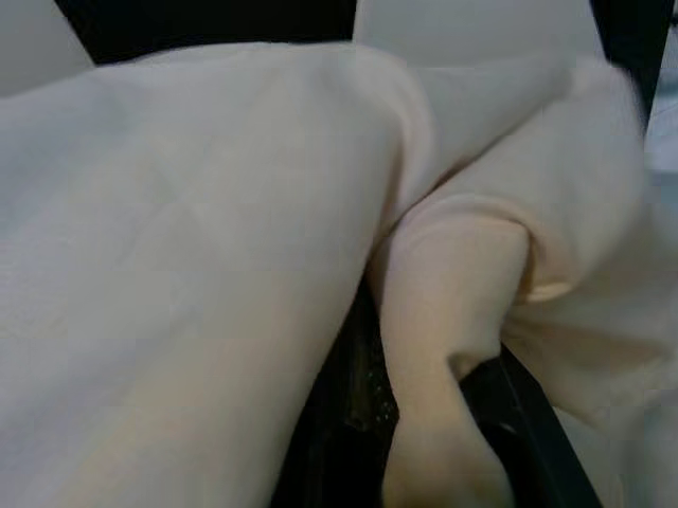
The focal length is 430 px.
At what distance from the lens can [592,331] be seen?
0.099m

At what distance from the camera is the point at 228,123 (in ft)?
0.304

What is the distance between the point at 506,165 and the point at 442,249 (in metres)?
0.025

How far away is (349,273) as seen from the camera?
0.070m

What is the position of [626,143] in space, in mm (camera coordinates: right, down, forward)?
(60, -21, 89)

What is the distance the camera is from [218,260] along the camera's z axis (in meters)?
0.067

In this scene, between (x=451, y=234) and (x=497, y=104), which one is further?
(x=497, y=104)

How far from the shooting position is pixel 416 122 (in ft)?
0.283

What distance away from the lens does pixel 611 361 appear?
0.105m

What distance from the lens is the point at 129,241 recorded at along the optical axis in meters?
0.076

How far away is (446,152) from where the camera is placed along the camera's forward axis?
8.4 centimetres

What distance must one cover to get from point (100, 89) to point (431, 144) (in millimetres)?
87

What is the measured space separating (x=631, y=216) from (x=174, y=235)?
0.269ft

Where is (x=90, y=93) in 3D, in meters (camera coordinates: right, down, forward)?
(-0.063, -0.038, 0.109)

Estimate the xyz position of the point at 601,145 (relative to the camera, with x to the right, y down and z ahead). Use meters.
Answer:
(0.054, -0.020, 0.088)

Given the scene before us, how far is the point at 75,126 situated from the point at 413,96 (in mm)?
76

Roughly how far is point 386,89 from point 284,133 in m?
0.025

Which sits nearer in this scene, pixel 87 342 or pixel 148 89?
pixel 87 342

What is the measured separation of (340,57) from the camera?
97mm
